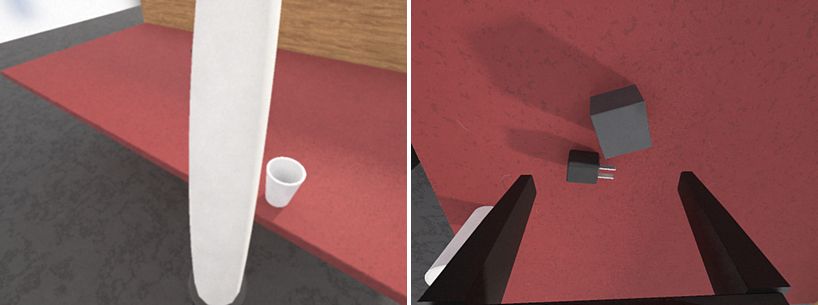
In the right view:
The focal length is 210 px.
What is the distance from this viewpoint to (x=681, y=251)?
0.395 m

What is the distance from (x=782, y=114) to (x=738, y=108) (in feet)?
0.191

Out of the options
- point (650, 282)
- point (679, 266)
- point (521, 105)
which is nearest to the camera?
point (521, 105)

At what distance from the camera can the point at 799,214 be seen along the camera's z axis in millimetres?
361

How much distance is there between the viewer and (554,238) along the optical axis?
33.9 centimetres

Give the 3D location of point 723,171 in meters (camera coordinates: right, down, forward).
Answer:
(0.148, 0.025, 0.288)

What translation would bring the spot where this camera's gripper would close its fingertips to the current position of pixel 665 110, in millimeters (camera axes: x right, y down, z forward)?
(59, -64, 93)

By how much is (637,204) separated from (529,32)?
0.244 meters

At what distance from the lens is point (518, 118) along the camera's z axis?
220mm

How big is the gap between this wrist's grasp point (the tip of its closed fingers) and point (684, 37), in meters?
0.149

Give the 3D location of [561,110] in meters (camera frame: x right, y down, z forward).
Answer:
(-0.055, -0.043, 0.219)

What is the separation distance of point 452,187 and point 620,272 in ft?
1.073

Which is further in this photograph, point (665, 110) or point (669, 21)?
point (665, 110)

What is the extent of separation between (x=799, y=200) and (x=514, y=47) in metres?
0.447

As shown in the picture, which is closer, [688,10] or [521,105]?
[688,10]

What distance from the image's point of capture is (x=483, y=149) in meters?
0.237

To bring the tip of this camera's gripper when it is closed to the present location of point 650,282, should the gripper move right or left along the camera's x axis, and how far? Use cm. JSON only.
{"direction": "right", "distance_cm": 8.1}

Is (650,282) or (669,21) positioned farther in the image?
(650,282)

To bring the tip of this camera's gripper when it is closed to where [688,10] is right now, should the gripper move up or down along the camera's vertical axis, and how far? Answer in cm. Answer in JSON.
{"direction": "up", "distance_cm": 13.9}

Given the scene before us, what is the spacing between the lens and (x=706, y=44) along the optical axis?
195 millimetres

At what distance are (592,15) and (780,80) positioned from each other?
0.200m

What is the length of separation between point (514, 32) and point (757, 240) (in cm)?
48.8

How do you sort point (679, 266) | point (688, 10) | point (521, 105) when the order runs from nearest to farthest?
point (688, 10), point (521, 105), point (679, 266)

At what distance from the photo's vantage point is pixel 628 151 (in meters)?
0.198

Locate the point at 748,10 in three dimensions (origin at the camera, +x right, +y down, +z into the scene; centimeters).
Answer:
(11.5, -12.2, 18.3)

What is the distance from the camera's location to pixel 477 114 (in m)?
0.214

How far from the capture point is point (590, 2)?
17.0 centimetres
